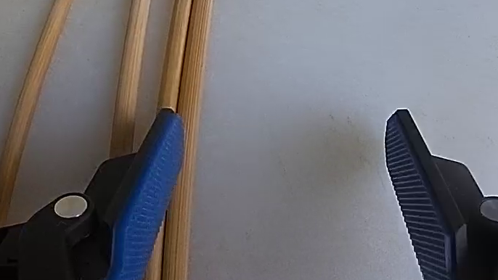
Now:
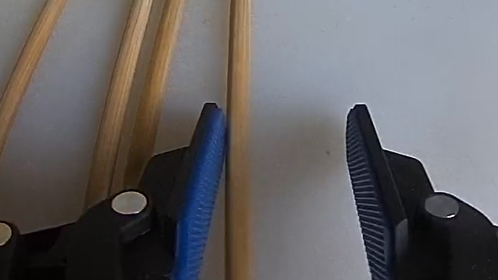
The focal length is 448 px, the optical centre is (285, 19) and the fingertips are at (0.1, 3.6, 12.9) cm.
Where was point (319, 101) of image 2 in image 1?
[320, 88]
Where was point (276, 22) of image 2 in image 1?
[273, 6]
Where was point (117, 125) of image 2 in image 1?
[129, 118]
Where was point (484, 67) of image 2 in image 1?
[478, 26]
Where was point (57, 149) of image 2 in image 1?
[76, 143]
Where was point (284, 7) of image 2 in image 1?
out of view
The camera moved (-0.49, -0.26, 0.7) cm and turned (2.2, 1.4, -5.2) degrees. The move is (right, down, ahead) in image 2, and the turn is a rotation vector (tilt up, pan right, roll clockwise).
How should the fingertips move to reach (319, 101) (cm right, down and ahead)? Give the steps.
Match in image 1: (320, 88)
Lens distortion: small
With the camera's turn undone = (320, 88) rotated by (-2.2, -1.4, 5.2) degrees = (302, 108)
Parallax in x = 302 - 319 = -17 px
Pixels from centre = 302 - 285 = 17 px
Depth = (focal length · move right - pixels from centre · move ahead) / parallax = (448 · (-0.49) - 17 · 0.7) / (-17) = (-219.52 - 11.9) / (-17) = -231.42 / (-17) = 13.6 cm
Right of the camera = (x - centre x) · depth / focal length = (319 - 285) · 13.6 / 448 = 1.0 cm
Down from the camera = (y - centre y) · depth / focal length = (101 - 19) · 13.6 / 448 = 2.5 cm
From the fingertips = (right, down, depth) - fingertips = (1.0, 2.5, 13.6) - (0.1, 3.6, 12.9) = (0.9, -1.1, 0.7) cm
If I closed now, would that point be between the fingertips? maybe
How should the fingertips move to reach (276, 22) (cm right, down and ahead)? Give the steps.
Match in image 1: (273, 6)
Lens distortion: small
With the camera's turn undone = (273, 6) rotated by (-2.2, -1.4, 5.2) degrees = (263, 22)
Parallax in x = 263 - 276 = -13 px
Pixels from centre = 263 - 285 = -22 px
Depth = (focal length · move right - pixels from centre · move ahead) / parallax = (448 · (-0.49) - (-22) · 0.7) / (-13) = (-219.52 - (-15.4)) / (-13) = -204.12 / (-13) = 15.7 cm
Right of the camera = (x - centre x) · depth / focal length = (276 - 285) · 15.7 / 448 = -0.3 cm
Down from the camera = (y - centre y) · depth / focal length = (22 - 19) · 15.7 / 448 = 0.1 cm
From the fingertips = (right, down, depth) - fingertips = (-0.3, 0.1, 15.7) - (0.1, 3.6, 12.9) = (-0.4, -3.5, 2.8) cm
If I closed now, would that point be between the fingertips? no
